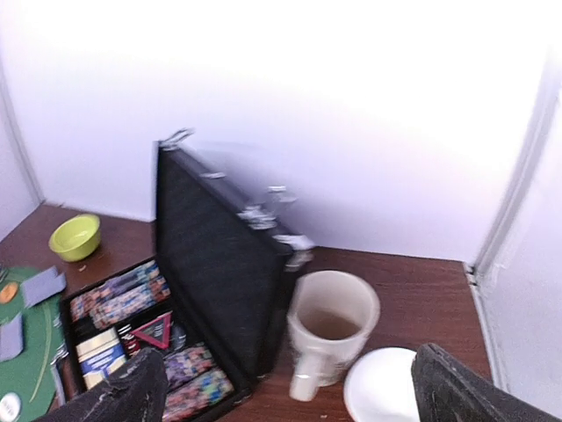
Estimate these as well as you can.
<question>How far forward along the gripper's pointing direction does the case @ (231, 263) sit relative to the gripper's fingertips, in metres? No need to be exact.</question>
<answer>Estimated 0.18 m.</answer>
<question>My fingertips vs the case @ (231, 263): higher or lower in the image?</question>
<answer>In the image, the fingertips appear lower than the case @ (231, 263).</answer>
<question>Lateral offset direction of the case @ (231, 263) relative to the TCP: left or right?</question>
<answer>left</answer>
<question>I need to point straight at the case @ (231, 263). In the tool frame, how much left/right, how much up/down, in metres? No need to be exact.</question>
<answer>The gripper should go 0.05 m to the left and 0.08 m down.</answer>
